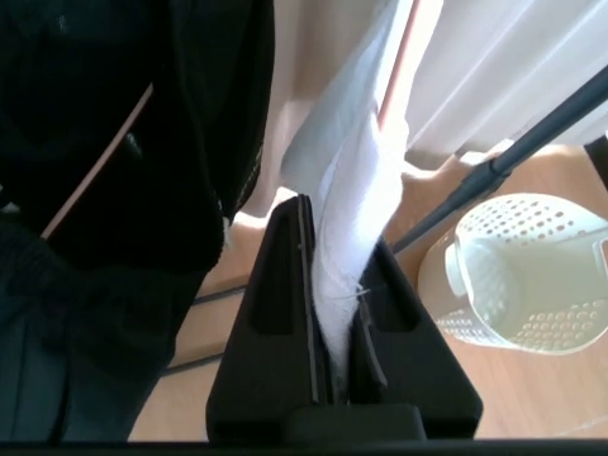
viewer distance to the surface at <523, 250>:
46 inches
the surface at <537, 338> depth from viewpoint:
42 inches
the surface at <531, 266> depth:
46 inches
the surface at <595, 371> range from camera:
49 inches
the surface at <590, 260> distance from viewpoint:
41 inches
